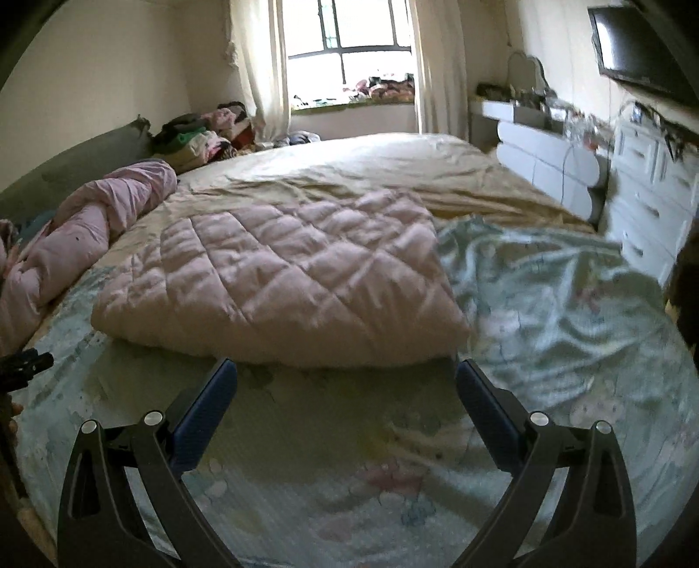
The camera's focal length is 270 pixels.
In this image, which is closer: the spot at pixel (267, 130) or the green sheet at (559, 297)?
Looks like the green sheet at (559, 297).
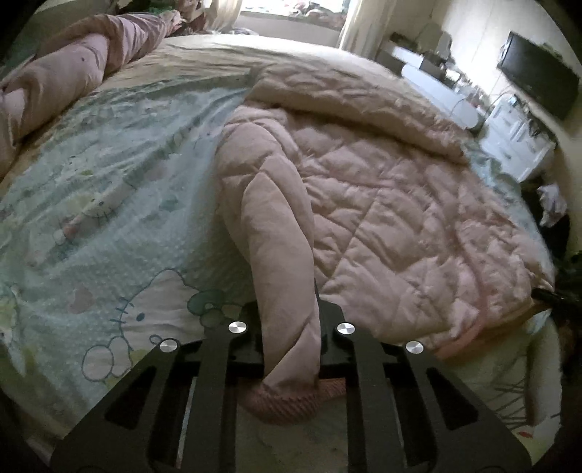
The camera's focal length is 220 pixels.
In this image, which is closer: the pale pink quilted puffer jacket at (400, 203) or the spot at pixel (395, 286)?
Looks like the spot at pixel (395, 286).
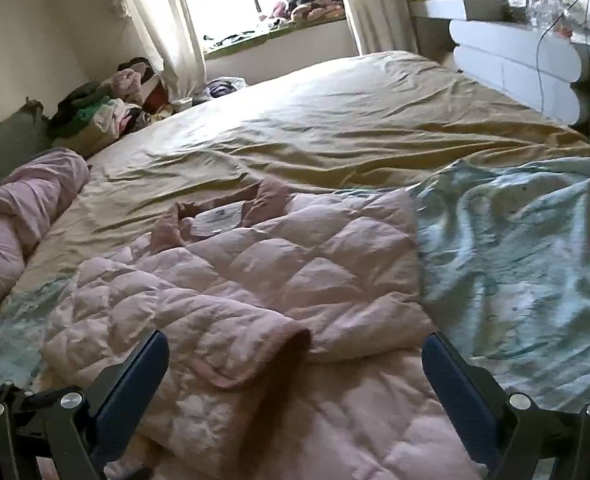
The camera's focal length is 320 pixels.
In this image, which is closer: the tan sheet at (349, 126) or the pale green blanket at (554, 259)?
Looks like the pale green blanket.
